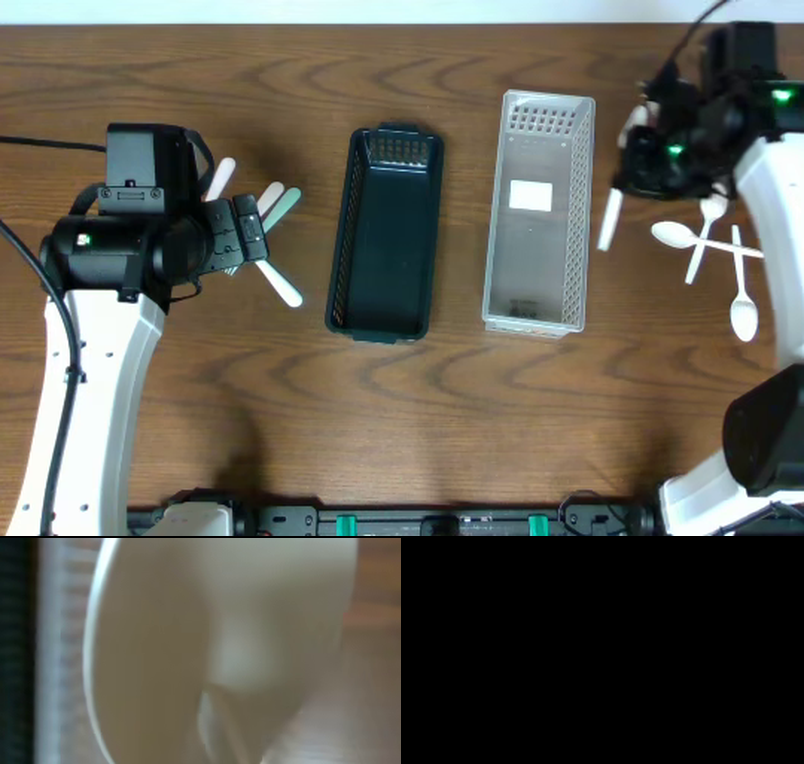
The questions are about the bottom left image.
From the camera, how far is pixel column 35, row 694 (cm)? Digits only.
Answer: 34
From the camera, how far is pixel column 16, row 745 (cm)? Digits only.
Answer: 33
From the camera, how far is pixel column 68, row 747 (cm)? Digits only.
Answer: 34
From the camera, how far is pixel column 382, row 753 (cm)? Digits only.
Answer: 26
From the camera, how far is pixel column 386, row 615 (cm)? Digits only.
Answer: 25
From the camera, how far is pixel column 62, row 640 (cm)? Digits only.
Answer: 33
